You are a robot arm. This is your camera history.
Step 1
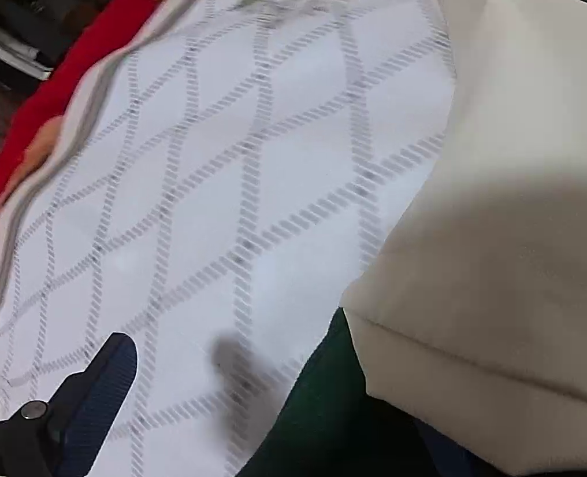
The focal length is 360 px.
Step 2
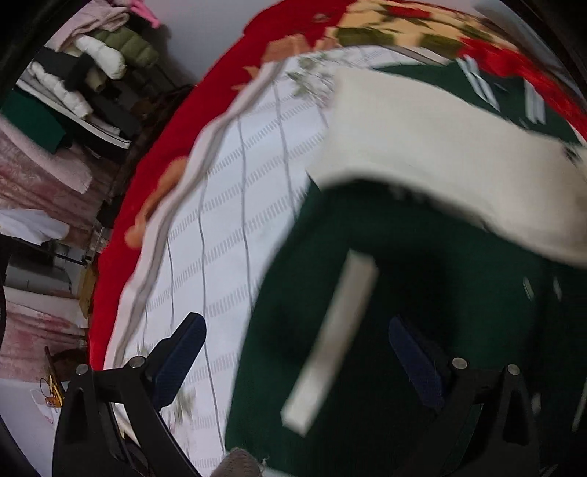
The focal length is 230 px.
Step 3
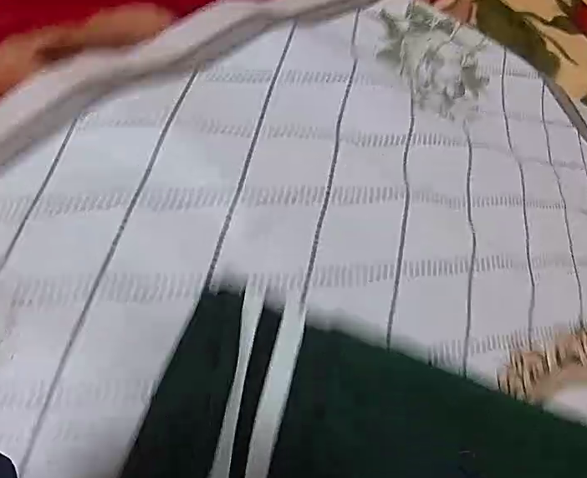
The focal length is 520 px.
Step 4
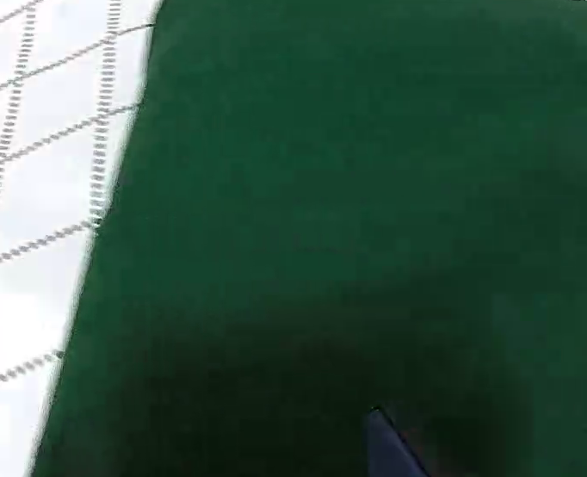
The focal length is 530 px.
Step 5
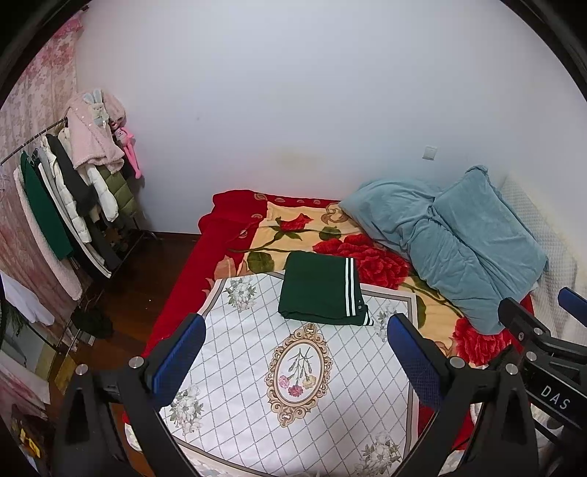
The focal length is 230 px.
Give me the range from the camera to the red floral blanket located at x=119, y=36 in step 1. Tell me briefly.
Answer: I'd say 27.9 cm.
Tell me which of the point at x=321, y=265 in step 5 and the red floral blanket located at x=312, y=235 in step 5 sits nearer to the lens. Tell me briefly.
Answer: I'd say the point at x=321, y=265 in step 5.
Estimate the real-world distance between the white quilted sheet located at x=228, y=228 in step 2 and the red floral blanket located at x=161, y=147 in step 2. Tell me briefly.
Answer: The distance is about 23.2 cm.
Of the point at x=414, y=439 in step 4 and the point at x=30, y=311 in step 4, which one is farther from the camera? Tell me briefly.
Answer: I'd go with the point at x=30, y=311 in step 4.
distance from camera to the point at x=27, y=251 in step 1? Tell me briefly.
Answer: 20.9 cm, roughly.
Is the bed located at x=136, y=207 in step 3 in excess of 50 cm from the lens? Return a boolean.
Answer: false
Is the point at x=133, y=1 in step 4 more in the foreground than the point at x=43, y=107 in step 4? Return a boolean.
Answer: false
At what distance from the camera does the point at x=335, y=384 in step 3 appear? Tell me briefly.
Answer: Maybe 24.7 cm.
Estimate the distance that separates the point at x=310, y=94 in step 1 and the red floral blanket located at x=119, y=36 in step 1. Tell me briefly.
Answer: Approximately 24.8 cm.
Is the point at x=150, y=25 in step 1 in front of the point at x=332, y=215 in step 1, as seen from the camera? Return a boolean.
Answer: false
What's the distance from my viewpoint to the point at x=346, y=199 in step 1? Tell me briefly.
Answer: The point at x=346, y=199 in step 1 sits about 14.6 cm away.
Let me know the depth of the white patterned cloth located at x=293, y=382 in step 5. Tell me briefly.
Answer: About 61.1 cm.
